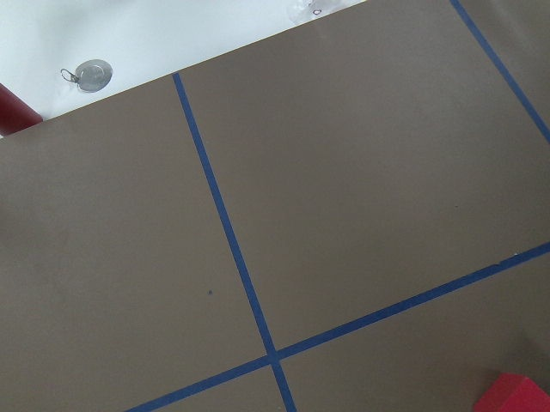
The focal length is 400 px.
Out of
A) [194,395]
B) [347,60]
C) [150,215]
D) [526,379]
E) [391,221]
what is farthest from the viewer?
[347,60]

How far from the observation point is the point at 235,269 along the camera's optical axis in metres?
0.473

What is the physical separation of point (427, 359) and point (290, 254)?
185mm

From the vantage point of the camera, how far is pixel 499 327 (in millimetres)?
425

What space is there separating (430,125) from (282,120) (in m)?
0.189

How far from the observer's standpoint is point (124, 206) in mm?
512

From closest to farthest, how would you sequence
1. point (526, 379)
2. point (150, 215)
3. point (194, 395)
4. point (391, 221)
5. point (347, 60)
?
point (526, 379) < point (194, 395) < point (391, 221) < point (150, 215) < point (347, 60)

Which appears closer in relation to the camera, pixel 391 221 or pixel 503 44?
pixel 391 221

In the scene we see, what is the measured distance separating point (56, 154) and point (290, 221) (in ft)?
1.103

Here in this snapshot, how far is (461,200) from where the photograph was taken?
0.472 metres

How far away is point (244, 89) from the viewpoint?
1.799 ft

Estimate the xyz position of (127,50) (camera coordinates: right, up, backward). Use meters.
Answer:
(-0.260, 0.279, -0.704)

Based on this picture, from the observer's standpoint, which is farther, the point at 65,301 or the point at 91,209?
the point at 91,209

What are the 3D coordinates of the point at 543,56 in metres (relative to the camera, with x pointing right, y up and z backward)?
(0.351, 0.199, -0.519)

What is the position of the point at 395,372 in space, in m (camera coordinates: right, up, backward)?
(0.128, -0.175, -0.423)

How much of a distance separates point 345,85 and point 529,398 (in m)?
0.404

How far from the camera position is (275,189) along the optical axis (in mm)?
499

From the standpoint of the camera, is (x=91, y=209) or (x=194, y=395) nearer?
(x=194, y=395)

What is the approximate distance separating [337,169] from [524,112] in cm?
24.5

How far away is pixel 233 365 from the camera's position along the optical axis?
17.35 inches

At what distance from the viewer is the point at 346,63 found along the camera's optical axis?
0.545 meters

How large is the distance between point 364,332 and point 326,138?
0.790 ft

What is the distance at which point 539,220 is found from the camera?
0.456 metres
